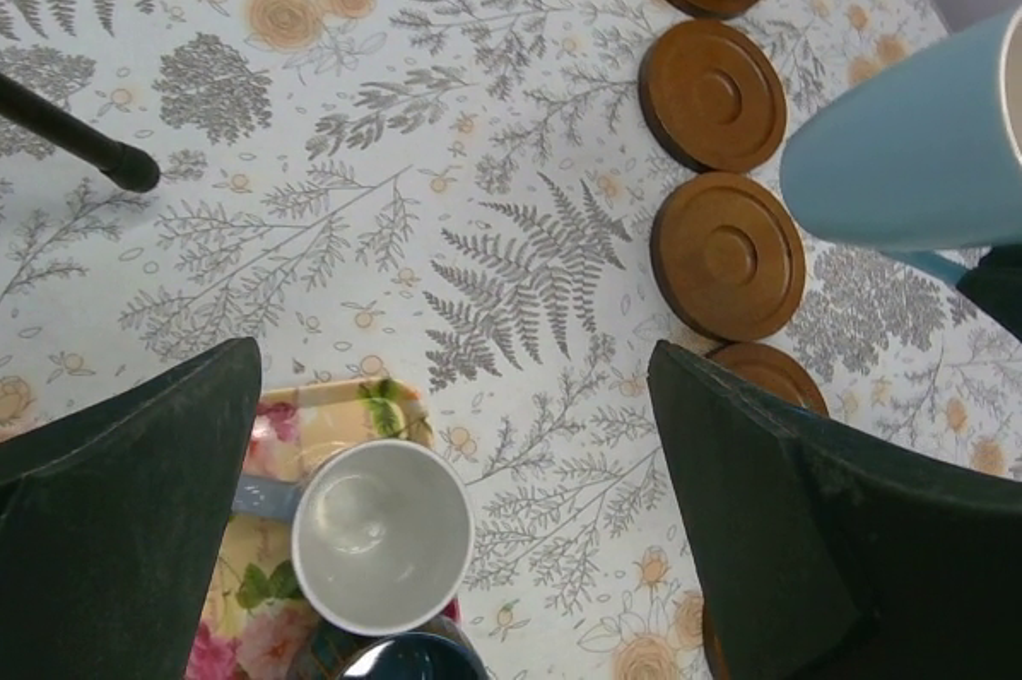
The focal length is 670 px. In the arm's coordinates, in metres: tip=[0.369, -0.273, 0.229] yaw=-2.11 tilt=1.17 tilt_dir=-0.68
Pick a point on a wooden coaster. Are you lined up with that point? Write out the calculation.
Wooden coaster: pixel (711, 98)
Going straight down, the gripper lands at: (331, 415)
Offset right in the picture ~ 0.236 m
Offset up in the picture ~ 0.213 m
Picture right, in the arm's axes = (cos(yaw), sin(yaw)) = (cos(-2.11), sin(-2.11)) = (-0.513, -0.858)
Picture up, in the arm's axes = (-sin(yaw), cos(yaw)) = (0.858, -0.513)
Move = offset right * picture right + offset up * picture up = 0.236 * (-0.513, -0.858) + 0.213 * (0.858, -0.513) = (0.062, -0.312) m
New position = tip + move = (0.369, -0.273) + (0.062, -0.312) = (0.431, -0.585) m
Distance to move = sqrt(0.062**2 + (-0.312)**2) = 0.318 m
Lined up (within 0.02 m)? 0.318 >= 0.02, so no
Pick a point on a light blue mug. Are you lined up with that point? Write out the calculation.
Light blue mug: pixel (906, 168)
Going straight down, the gripper lands at: (331, 415)
Offset right in the picture ~ 0.177 m
Offset up in the picture ~ 0.082 m
Picture right, in the arm's axes = (cos(yaw), sin(yaw)) = (cos(-2.11), sin(-2.11)) = (-0.513, -0.858)
Picture up, in the arm's axes = (-sin(yaw), cos(yaw)) = (0.858, -0.513)
Move = offset right * picture right + offset up * picture up = 0.177 * (-0.513, -0.858) + 0.082 * (0.858, -0.513) = (-0.020, -0.194) m
New position = tip + move = (0.369, -0.273) + (-0.020, -0.194) = (0.349, -0.467) m
Distance to move = sqrt((-0.020)**2 + (-0.194)**2) = 0.195 m
Lined up (within 0.02 m)? 0.195 >= 0.02, so no
